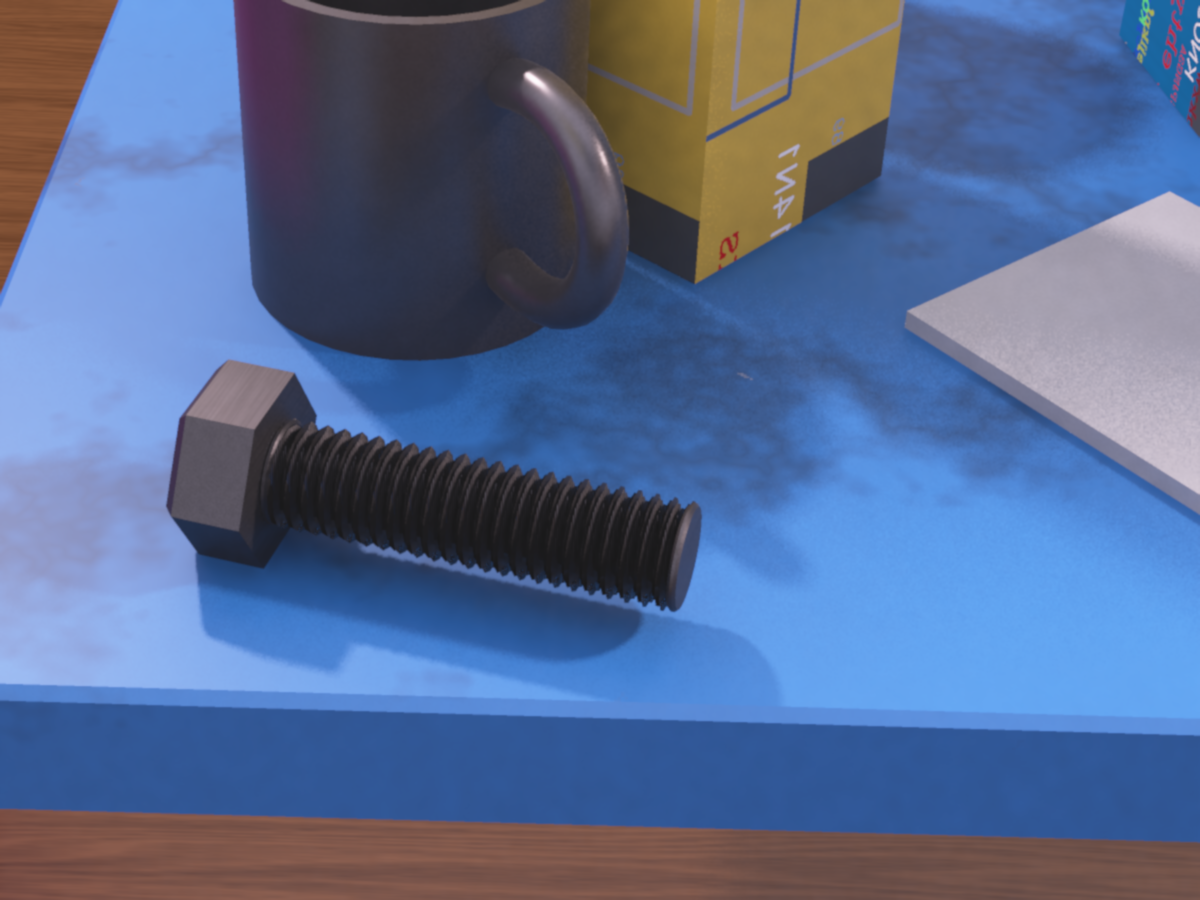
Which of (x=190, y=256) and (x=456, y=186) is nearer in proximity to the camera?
(x=456, y=186)

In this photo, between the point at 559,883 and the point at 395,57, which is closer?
the point at 395,57

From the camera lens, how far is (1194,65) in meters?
0.538

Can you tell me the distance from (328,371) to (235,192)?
2.96 inches

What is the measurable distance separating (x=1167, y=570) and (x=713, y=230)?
0.125 m

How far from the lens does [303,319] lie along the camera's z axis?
0.452 meters

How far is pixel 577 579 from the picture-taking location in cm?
37.9

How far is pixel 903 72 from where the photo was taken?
1.843 ft

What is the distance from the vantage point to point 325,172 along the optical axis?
0.427 metres

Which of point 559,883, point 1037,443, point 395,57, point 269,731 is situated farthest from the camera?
point 559,883

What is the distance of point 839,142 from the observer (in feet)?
1.627

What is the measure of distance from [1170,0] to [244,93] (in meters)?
0.244

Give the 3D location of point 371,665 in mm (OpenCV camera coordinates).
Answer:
(-39, 37, 376)

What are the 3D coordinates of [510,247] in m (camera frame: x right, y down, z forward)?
(-0.018, -0.041, 0.442)

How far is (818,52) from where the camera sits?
18.61 inches

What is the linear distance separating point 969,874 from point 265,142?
98.7 centimetres

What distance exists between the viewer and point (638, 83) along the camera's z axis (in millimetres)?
461
